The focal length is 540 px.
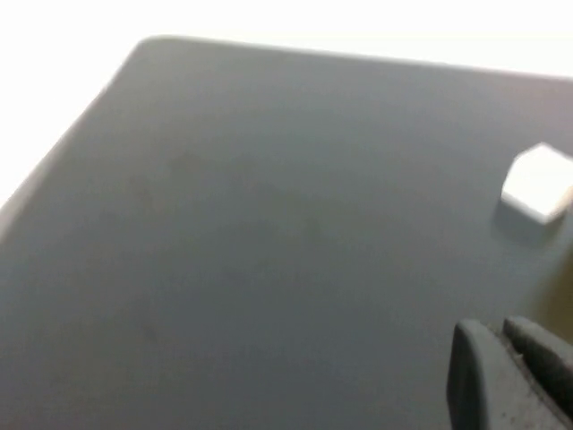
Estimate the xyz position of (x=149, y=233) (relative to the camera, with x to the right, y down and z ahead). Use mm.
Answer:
(-76, 7, 298)

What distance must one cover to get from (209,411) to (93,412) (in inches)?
1.71

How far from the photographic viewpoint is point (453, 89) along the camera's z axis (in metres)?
0.512

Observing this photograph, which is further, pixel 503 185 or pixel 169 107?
pixel 169 107

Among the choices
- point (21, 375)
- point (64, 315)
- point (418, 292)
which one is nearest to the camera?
point (21, 375)

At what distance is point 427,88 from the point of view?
1.664 feet

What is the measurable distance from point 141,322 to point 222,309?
0.121ft

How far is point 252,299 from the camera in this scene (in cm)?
26.6

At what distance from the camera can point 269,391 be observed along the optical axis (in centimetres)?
22.5

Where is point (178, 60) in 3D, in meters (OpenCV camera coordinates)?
(-0.100, -0.146, 0.500)

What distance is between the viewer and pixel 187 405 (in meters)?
0.216

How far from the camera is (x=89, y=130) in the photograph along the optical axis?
1.249 feet

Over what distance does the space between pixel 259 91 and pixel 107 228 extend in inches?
8.44

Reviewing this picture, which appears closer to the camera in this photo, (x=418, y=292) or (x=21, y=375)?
(x=21, y=375)

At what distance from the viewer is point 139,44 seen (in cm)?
52.2

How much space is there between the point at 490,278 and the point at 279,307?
11.9 centimetres

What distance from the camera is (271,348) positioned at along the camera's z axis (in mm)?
243

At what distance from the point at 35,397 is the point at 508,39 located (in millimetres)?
536

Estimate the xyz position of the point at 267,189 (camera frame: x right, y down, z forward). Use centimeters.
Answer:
(-1.3, -2.0, 34.5)

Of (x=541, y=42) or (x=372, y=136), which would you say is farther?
(x=541, y=42)

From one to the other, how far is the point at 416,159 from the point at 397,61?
7.78 inches

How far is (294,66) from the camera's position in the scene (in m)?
0.516

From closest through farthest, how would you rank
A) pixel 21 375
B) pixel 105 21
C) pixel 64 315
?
pixel 21 375, pixel 64 315, pixel 105 21
